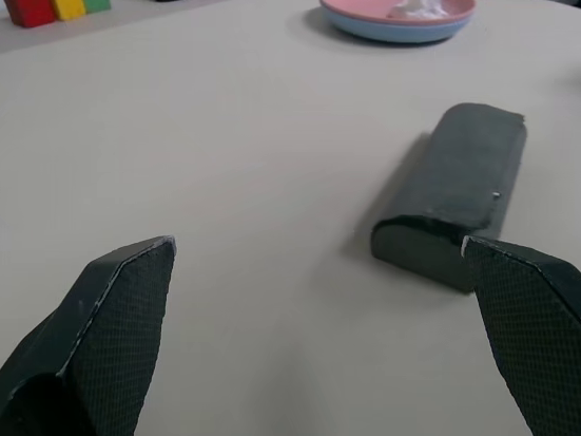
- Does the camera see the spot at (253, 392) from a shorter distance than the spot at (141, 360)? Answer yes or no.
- No.
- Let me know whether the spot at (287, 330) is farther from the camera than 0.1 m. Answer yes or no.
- Yes.
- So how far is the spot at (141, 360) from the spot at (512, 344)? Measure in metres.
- 0.071 m.
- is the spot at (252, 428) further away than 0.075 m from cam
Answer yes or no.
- Yes.
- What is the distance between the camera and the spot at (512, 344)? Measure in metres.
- 0.081 m.
